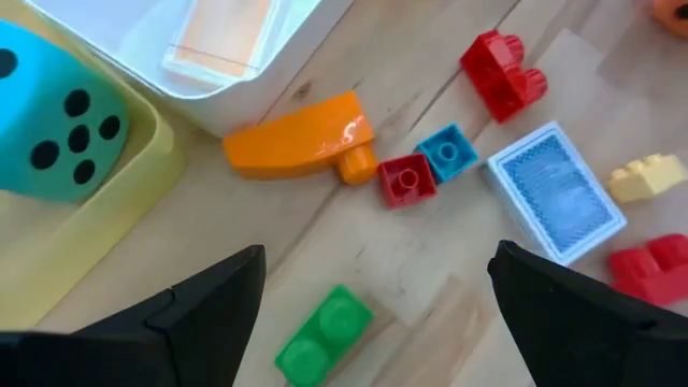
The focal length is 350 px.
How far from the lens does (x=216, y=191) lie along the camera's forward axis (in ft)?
0.81

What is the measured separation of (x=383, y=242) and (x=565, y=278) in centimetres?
17.4

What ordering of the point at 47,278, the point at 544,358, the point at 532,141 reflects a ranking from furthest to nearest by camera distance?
1. the point at 532,141
2. the point at 47,278
3. the point at 544,358

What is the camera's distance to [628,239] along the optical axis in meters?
0.26

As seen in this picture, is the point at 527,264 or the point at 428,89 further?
the point at 428,89

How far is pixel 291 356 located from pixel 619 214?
0.25 metres

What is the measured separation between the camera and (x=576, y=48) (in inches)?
11.69

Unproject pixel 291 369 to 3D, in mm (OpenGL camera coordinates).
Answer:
(-31, -97, -196)

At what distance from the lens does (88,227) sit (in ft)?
0.60

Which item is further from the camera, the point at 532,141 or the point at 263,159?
the point at 532,141

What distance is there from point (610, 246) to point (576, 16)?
20.1cm

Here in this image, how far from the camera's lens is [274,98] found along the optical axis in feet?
0.84

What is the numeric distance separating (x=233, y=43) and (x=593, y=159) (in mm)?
291

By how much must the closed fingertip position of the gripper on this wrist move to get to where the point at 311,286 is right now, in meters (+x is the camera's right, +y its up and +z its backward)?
(-0.035, -0.043, -0.130)

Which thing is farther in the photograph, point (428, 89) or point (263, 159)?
point (428, 89)

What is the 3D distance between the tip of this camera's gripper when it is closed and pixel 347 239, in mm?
139

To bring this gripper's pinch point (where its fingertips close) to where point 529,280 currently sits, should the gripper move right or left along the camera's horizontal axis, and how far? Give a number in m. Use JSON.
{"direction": "right", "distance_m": 0.035}

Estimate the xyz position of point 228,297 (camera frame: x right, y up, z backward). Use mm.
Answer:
(-28, -23, -81)

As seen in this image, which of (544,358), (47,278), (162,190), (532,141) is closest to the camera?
(544,358)

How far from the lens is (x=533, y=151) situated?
0.831 ft

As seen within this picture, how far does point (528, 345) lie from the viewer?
0.09m

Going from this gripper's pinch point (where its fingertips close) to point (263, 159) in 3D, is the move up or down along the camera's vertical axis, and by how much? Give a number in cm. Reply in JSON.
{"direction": "up", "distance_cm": 4.3}

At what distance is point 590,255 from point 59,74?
362mm

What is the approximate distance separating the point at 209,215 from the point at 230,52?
11.7cm

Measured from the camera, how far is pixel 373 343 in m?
0.23

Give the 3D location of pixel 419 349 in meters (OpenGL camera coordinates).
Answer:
(0.050, -0.104, -0.236)

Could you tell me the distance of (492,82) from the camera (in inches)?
10.30
